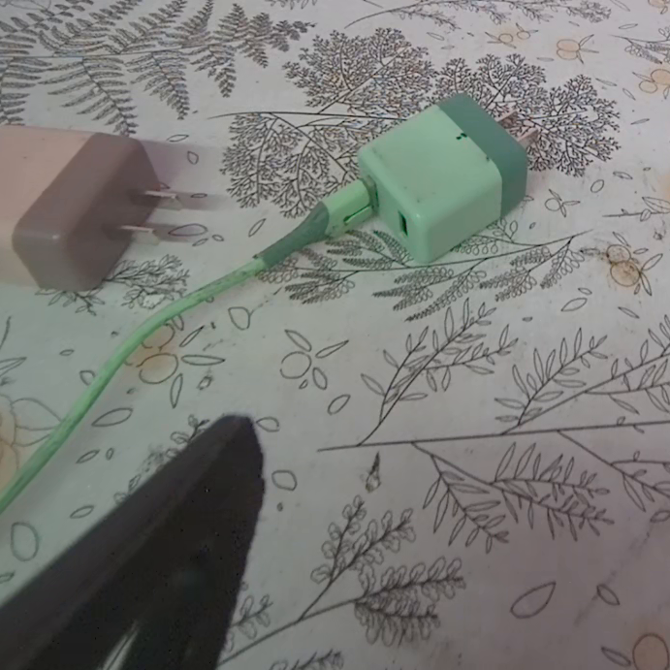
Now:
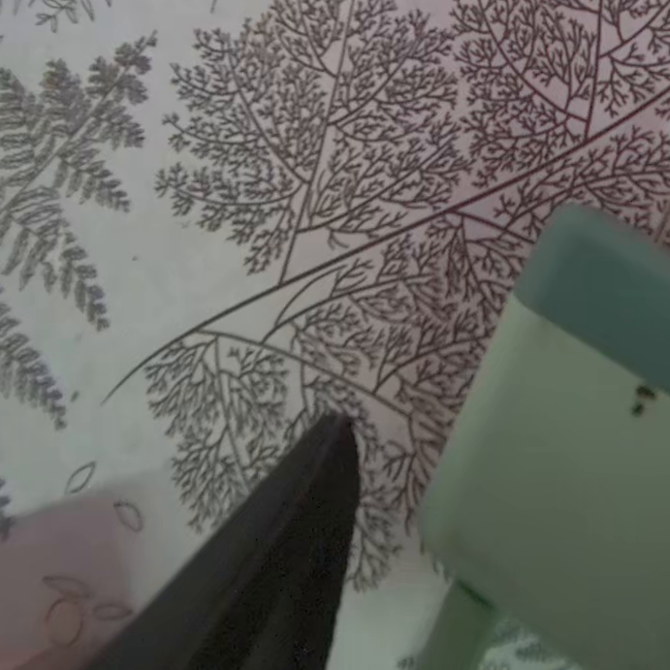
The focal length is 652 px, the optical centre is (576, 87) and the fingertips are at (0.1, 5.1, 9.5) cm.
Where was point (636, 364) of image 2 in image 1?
[463, 127]
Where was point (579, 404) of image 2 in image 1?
[439, 130]
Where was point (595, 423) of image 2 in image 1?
[442, 137]
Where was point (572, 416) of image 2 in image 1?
[435, 133]
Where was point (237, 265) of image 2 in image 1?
[302, 101]
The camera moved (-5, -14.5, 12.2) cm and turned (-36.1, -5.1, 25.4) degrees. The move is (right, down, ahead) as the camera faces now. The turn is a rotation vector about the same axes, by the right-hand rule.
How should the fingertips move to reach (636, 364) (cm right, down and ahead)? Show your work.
In image 1: (463, 127)
Lens distortion: small
With the camera's turn undone = (463, 127) rotated by (36.1, 5.1, -25.4) degrees = (440, -268)
Parallax in y = -268 − 364 = -632 px
Pixels from centre = -268 − 87 = -355 px
Depth = (focal length × move down − pixels from centre × move ahead) / parallax = (652 × (-14.5) − (-355) × 12.2) / (-632) = (-9454 − (-4331)) / (-632) = -5123 / (-632) = 8.1 cm
Right of the camera ≈ 0.7 cm
Down from the camera ≈ 3.2 cm
Offset = (right, down, depth) − fingertips = (0.7, 3.2, 8.1) − (0.1, 5.1, 9.5) = (0.6, -1.9, -1.4) cm
Would closing now pinch that exact spot? no
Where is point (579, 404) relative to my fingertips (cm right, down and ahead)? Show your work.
In image 1: (439, 130)
Lens distortion: small
With the camera's turn undone = (439, 130) rotated by (36.1, 5.1, -25.4) degrees = (419, -252)
Parallax in y = -252 − 404 = -656 px
Pixels from centre = -252 − 87 = -339 px
Depth = (focal length × move down − pixels from centre × move ahead) / parallax = (652 × (-14.5) − (-339) × 12.2) / (-656) = (-9454 − (-4135.8)) / (-656) = -5318.2 / (-656) = 8.1 cm
Right of the camera ≈ 0.0 cm
Down from the camera ≈ 3.7 cm
Offset = (right, down, depth) − fingertips = (0.0, 3.7, 8.1) − (0.1, 5.1, 9.5) = (-0.1, -1.4, -1.4) cm
Would closing now pinch that exact spot? no
